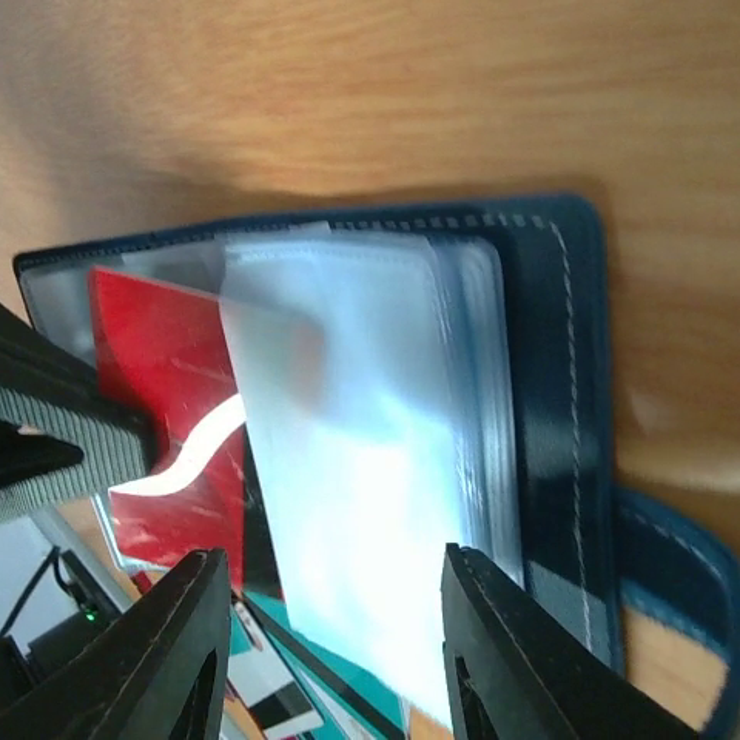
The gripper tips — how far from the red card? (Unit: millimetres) 62 millimeters.
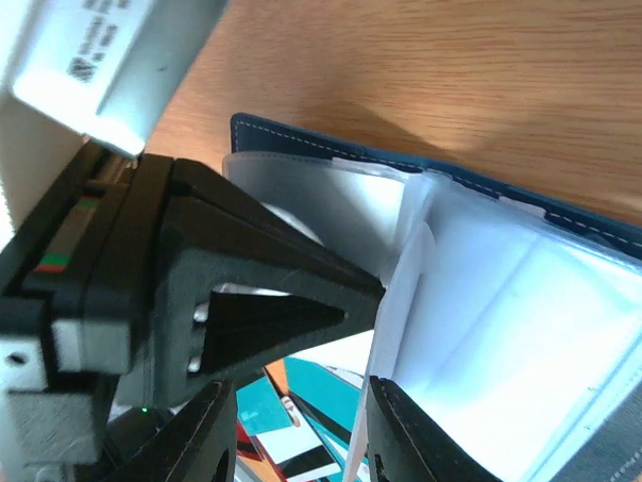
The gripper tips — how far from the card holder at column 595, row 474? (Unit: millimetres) 97 millimeters.
